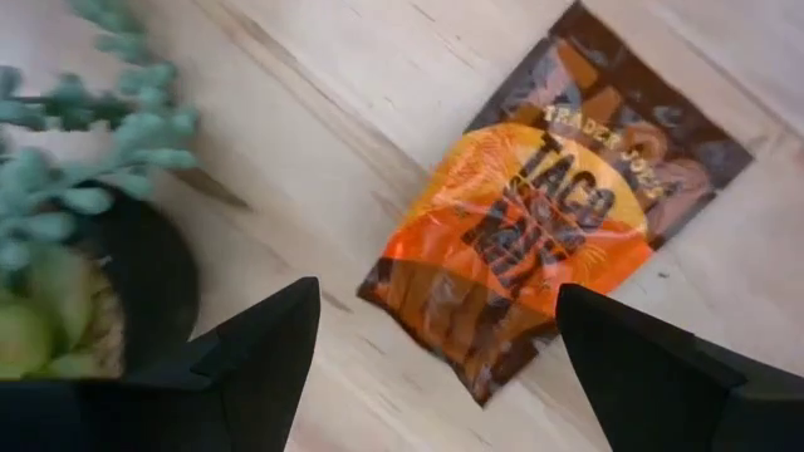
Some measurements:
If the arm adds an item to the right end of the row formed by the potted plant and the taco seasoning packet located at (591,161), which one does it go next to, the potted plant or the taco seasoning packet located at (591,161)?
A: the potted plant
B: the taco seasoning packet
B: the taco seasoning packet
To guard the potted plant against a sideways collision with the taco seasoning packet located at (591,161), on which side of the potted plant should a bumper go, right or left?
A: right
B: left
A: right
